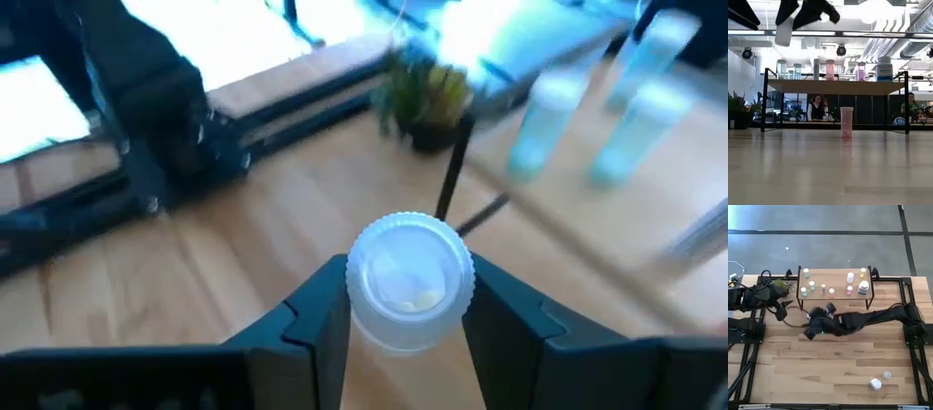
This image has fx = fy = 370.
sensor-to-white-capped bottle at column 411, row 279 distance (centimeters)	8.6
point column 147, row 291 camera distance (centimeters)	34.4
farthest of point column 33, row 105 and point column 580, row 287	point column 33, row 105
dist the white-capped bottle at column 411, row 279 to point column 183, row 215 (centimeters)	37.5
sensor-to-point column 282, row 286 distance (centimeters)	35.0
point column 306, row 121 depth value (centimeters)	47.6
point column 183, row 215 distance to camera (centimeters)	39.6
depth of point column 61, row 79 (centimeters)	53.3
